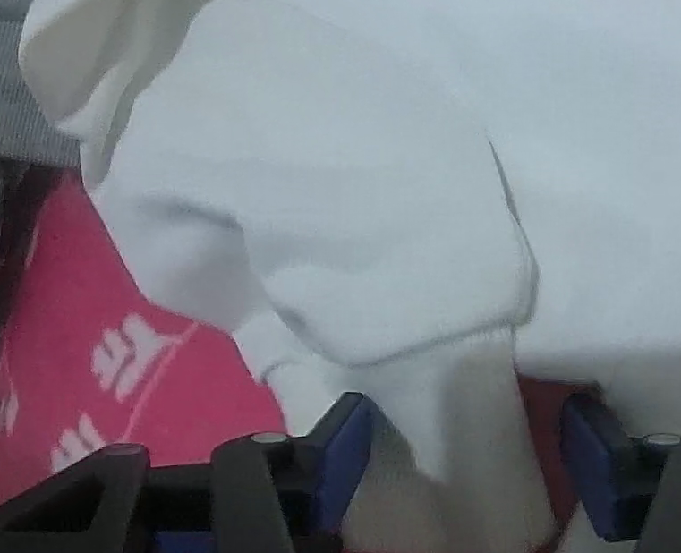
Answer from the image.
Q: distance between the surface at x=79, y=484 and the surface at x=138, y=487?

1.1 centimetres

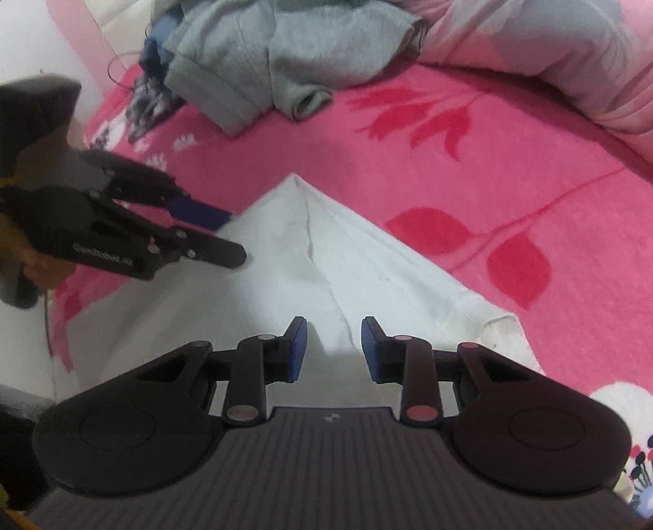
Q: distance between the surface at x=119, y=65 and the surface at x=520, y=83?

110.6 centimetres

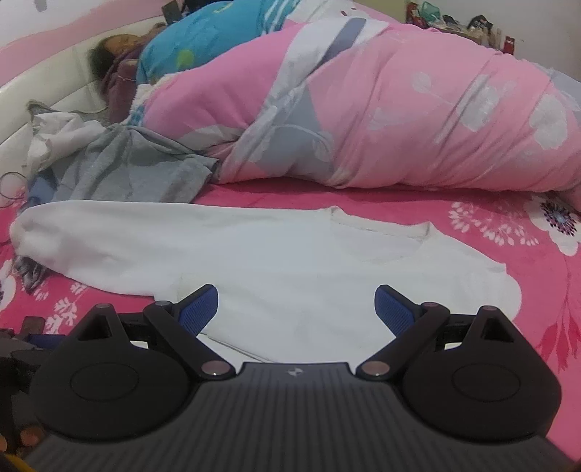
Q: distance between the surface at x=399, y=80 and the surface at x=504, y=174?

25.4 centimetres

